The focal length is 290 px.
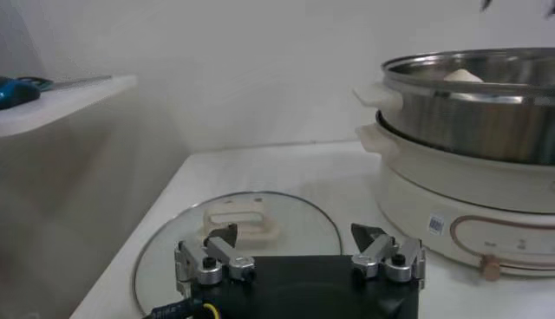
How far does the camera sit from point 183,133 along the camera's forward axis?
722 millimetres

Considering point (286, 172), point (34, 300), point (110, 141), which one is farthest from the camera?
point (34, 300)

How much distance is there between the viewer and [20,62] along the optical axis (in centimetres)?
64.0

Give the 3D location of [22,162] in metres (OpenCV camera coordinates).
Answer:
(-0.692, 0.001, 0.758)

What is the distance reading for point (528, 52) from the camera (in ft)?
1.40

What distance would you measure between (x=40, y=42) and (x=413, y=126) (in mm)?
775

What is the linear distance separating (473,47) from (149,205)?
3.000ft

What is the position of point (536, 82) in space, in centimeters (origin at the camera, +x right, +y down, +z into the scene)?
(39.2, -12.2, 43.2)

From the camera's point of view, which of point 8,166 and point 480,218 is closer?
point 480,218

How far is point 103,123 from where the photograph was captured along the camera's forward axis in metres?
0.71

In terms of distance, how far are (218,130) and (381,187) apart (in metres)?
0.44

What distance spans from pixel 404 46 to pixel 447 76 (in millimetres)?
203

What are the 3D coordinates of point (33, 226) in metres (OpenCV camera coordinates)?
(-0.752, 0.196, 0.858)

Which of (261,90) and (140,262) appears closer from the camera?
(140,262)

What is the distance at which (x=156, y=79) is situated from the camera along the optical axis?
66.0 centimetres

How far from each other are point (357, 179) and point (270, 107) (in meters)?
0.28

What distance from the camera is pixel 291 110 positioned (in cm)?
69.4

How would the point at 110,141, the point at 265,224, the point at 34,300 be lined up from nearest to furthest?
the point at 265,224 < the point at 110,141 < the point at 34,300

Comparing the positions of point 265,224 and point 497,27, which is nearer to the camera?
point 265,224

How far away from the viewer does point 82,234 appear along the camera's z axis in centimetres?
87.3

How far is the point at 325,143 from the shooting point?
0.72 meters

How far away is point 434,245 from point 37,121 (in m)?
0.49

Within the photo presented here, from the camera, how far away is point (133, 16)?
0.60m
